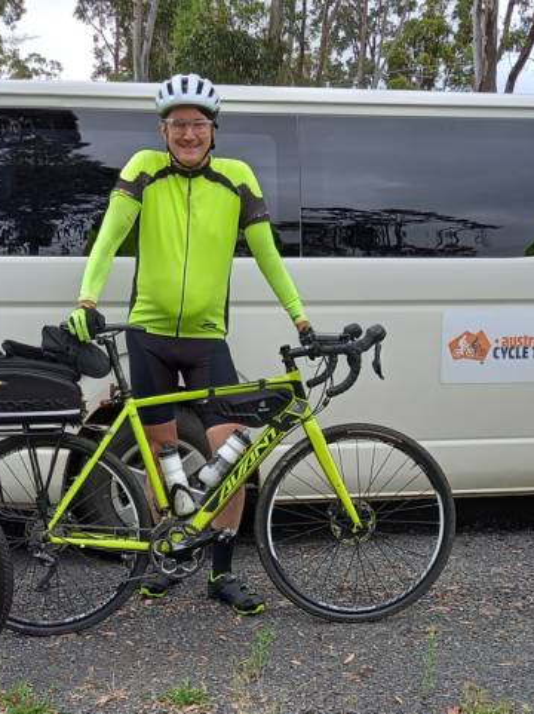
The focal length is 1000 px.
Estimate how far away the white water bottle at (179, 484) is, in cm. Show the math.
Opposite edges: (163, 447), (193, 512)
True size: about 25.7 cm
Size in the image = sqrt((193 - 163)^2 + (512 - 447)^2) = 72 px
Depth = focal length * true size / size in the image = 1000 * 25.7 / 72 = 356.9 cm
